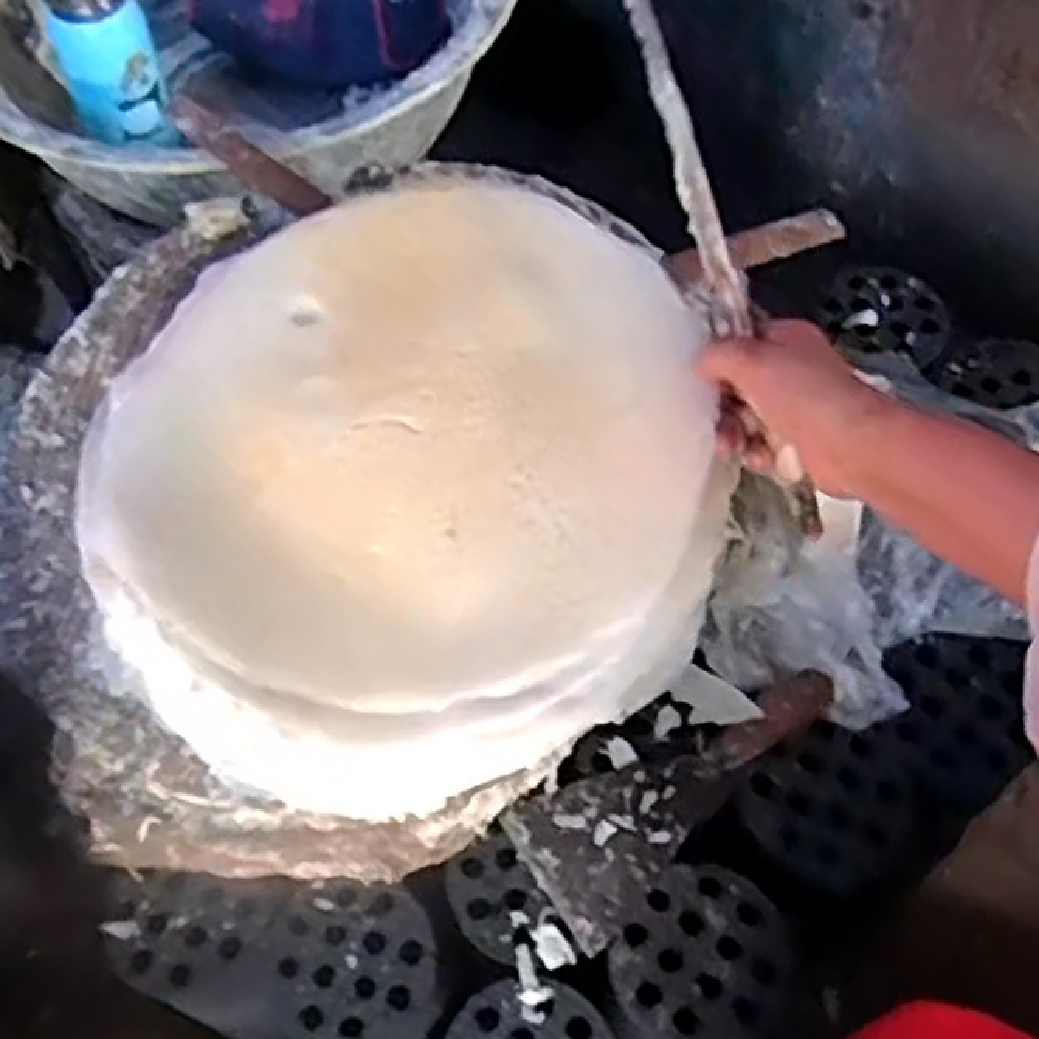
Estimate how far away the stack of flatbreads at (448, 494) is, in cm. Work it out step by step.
Edge pixels: (77, 482), (737, 482)
Actual size ≈ 37.2 cm
Size in pixels = 737 - 77 = 660 px
Focal length ≈ 1150 px
Depth = focal length * actual size / size in pixels = 1150 * 37.2 / 660 = 64.8 cm
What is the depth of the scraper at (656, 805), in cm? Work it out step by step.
Edge pixels: (534, 880), (832, 683)
Actual size ≈ 21.1 cm
Size in pixels = sqrt((832 - 534)^2 + (880 - 683)^2) = 357 px
Depth = focal length * actual size / size in pixels = 1150 * 21.1 / 357 = 68.0 cm
